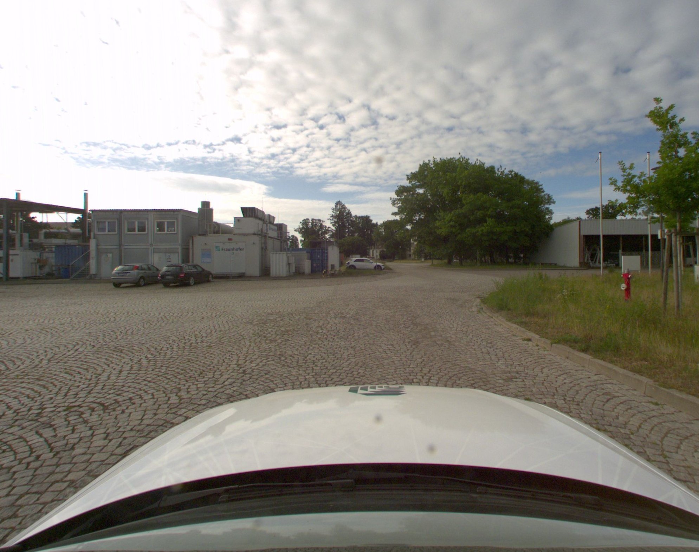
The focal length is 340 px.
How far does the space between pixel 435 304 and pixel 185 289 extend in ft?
52.6

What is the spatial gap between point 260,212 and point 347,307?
23460 millimetres

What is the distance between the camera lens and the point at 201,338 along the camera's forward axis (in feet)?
22.6

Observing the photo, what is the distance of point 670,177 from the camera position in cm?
704

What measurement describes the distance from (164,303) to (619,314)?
13.2 metres

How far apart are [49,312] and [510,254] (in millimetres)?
51853

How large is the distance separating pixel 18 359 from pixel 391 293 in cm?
1213

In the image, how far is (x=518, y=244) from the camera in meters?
40.6

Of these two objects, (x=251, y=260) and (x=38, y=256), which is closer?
(x=251, y=260)

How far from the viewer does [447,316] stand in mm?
9587

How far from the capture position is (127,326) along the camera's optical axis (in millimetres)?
8153

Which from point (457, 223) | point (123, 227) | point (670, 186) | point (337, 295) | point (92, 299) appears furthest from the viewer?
point (457, 223)

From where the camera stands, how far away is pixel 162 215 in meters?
29.4

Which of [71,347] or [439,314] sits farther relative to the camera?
[439,314]

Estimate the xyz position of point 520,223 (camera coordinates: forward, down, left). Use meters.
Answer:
(38.98, -6.14, -20.54)

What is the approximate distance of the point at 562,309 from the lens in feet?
30.6

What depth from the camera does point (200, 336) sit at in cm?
707

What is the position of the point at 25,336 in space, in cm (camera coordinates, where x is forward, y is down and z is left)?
(723, 114, 631)

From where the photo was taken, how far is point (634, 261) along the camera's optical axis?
73.0 feet

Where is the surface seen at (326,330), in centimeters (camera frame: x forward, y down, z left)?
(755, 116, 47)

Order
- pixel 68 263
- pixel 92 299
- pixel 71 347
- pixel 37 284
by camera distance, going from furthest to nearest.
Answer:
pixel 68 263 → pixel 37 284 → pixel 92 299 → pixel 71 347

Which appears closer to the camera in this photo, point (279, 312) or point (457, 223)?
point (279, 312)

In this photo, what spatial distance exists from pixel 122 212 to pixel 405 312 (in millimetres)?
28872
